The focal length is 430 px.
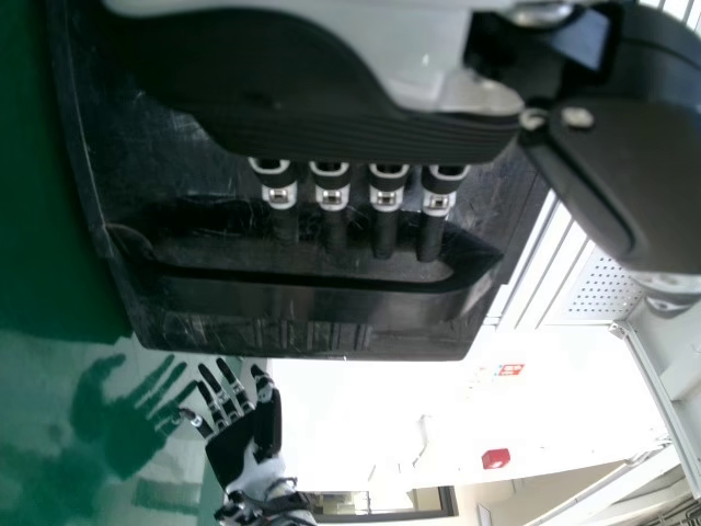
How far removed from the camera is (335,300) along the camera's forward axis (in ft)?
0.759

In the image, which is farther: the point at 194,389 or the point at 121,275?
the point at 194,389

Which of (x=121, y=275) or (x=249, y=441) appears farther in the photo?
(x=249, y=441)

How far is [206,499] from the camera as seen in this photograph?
0.500 m

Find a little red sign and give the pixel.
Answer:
[512,372]

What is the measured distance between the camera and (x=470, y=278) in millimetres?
229

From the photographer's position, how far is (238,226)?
211 millimetres

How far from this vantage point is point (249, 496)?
0.326 m

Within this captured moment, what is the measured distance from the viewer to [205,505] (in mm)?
495

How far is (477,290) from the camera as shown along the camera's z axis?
0.767ft

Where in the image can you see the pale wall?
(383, 421)

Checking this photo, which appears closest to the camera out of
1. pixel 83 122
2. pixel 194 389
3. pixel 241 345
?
pixel 83 122

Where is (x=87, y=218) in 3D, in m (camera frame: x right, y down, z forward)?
(-0.147, -0.018, 0.204)

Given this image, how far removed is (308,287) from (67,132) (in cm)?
14.7

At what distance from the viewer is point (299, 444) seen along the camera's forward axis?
44.70 inches

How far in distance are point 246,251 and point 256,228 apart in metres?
0.015

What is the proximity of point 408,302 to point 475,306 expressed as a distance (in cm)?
6.2

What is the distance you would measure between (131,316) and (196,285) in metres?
0.079

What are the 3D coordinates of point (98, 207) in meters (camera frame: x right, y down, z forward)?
(-0.138, -0.023, 0.201)
